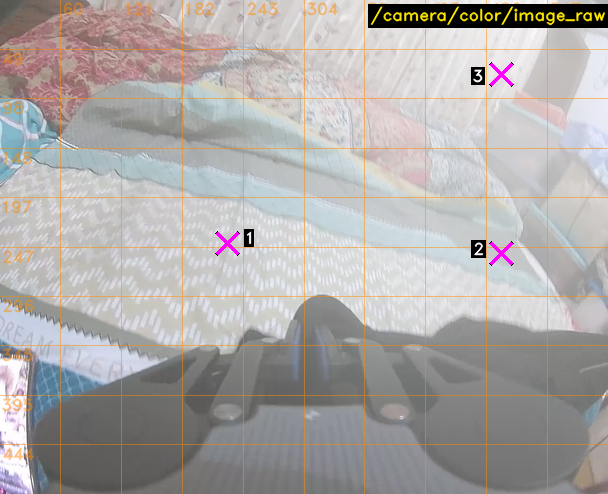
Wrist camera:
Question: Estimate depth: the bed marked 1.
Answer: About 35.3 centimeters.

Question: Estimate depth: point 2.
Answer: About 69.5 centimeters.

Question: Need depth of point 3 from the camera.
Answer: About 104.2 centimeters.

